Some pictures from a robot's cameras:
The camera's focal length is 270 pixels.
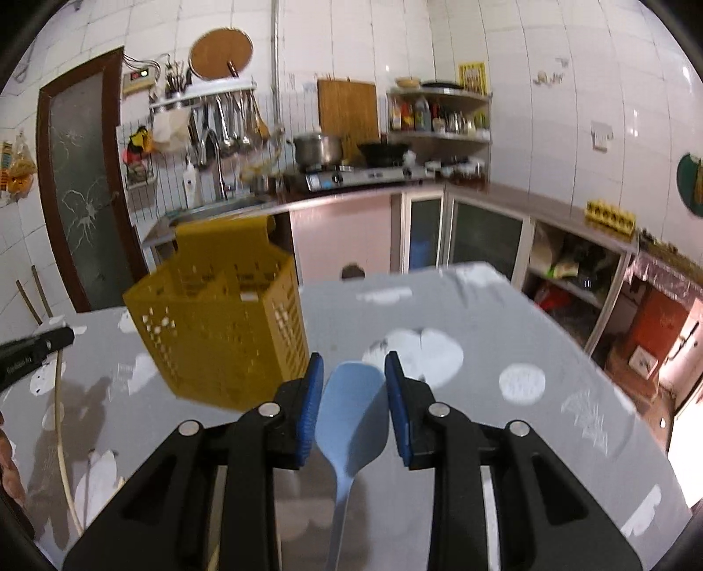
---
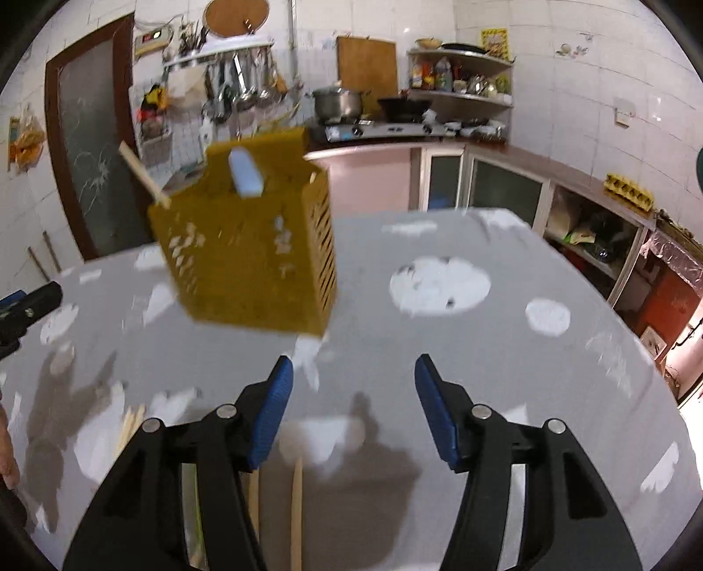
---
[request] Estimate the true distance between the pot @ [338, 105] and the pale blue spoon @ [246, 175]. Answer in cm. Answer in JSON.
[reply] {"estimate_cm": 113.0}
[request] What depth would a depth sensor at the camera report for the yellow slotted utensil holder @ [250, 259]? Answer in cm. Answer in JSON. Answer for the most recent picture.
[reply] {"estimate_cm": 19.4}
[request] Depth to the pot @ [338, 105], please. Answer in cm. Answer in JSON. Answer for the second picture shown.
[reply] {"estimate_cm": 105.2}
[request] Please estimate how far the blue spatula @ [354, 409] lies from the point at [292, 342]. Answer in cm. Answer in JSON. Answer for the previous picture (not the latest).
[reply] {"estimate_cm": 12.8}
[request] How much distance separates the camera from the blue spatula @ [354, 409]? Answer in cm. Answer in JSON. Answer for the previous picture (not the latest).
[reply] {"estimate_cm": 10.4}
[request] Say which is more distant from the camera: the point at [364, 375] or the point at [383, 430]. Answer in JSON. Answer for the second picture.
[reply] {"estimate": "point at [364, 375]"}
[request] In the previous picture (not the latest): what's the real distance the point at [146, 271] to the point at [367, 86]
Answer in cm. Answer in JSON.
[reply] {"estimate_cm": 182.5}
